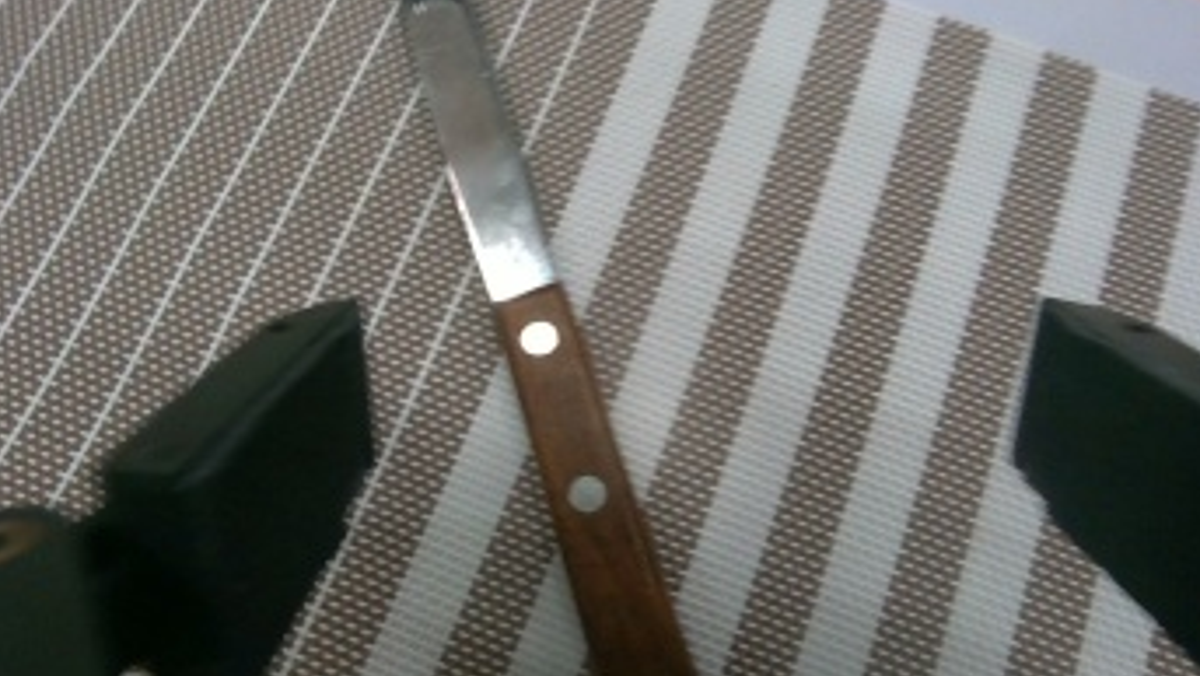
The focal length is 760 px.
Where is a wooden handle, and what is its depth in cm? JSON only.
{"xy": [641, 653], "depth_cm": 12.0}
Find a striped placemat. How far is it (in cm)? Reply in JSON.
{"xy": [837, 173], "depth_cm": 15.3}
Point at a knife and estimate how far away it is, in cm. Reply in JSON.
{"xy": [620, 593], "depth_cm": 12.2}
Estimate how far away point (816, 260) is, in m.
0.15
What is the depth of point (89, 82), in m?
0.15
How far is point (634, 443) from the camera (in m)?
0.14
